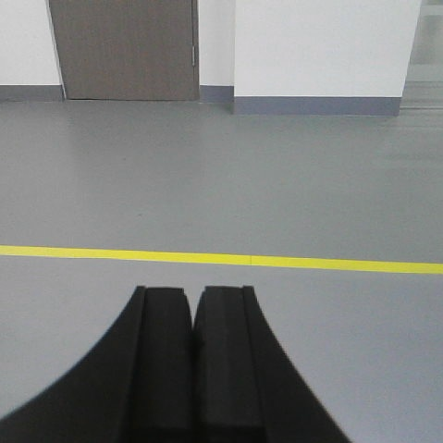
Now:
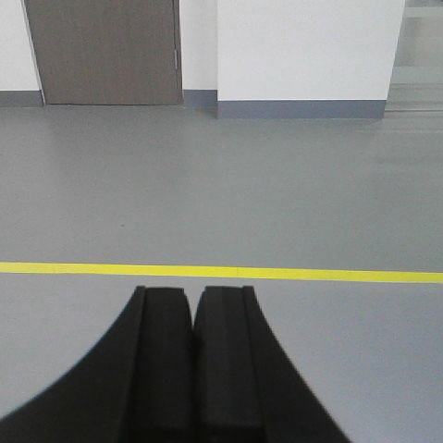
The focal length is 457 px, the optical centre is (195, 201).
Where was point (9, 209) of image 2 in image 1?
[32, 197]
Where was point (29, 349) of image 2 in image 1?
[50, 326]
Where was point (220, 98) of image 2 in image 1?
[236, 94]
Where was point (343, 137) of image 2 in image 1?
[358, 133]
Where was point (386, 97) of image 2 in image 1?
[401, 95]
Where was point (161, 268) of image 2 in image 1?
[176, 255]
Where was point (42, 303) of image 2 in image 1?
[62, 285]
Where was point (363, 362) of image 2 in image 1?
[370, 346]
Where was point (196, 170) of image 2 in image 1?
[211, 163]
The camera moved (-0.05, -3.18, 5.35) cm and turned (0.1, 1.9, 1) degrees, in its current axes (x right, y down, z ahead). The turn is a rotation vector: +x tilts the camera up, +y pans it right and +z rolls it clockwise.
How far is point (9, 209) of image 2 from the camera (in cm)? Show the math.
Match in image 1: (32, 197)
Lens distortion: small
With the camera's turn undone = (32, 197) rotated by (-0.1, -1.9, -1) degrees = (15, 201)
Shift in y = 201 - 209 = -8 px, too small to triangulate
Depth by eye ~ 189.0 cm
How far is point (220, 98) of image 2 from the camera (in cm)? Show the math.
Match in image 1: (236, 94)
Lens distortion: small
With the camera's turn undone = (236, 94) rotated by (-0.1, -1.9, -1) degrees = (219, 95)
Shift in y = 95 - 98 = -3 px, too small to triangulate
Depth by eye ~ 264.1 cm
